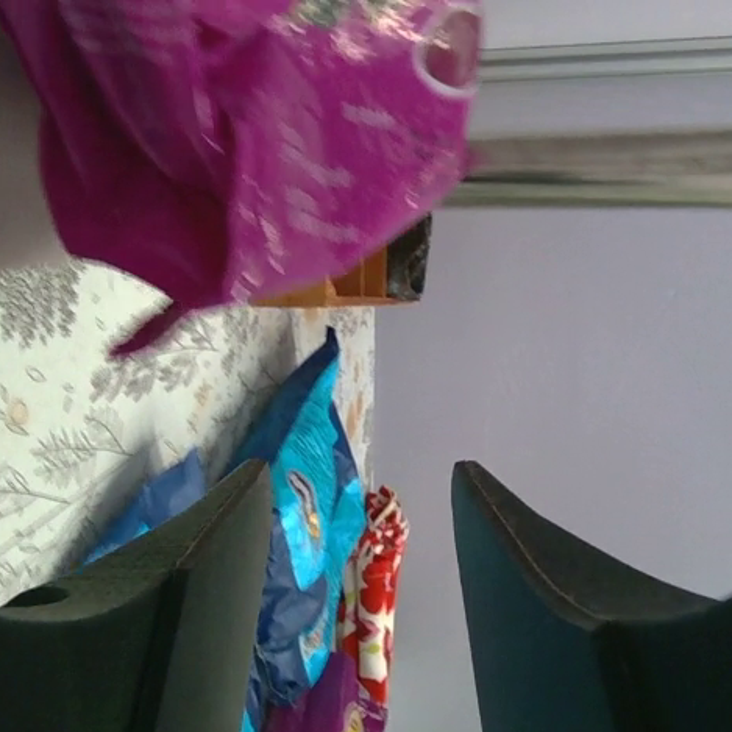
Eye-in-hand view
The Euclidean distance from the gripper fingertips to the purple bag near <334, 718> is fourteen inches.
